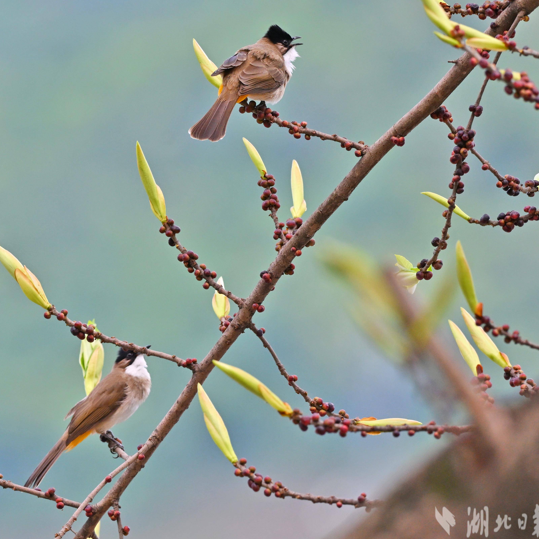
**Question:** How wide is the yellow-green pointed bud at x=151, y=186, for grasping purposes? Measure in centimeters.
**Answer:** 1.4 cm

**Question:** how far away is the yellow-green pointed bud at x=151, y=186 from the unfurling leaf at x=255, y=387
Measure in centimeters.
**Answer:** 33.9 cm

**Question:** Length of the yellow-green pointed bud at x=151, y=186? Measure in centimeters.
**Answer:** 10.3 cm

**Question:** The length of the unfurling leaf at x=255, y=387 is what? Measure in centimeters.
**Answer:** 8.4 cm

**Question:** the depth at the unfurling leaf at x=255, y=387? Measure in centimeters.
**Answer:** 74.8 cm

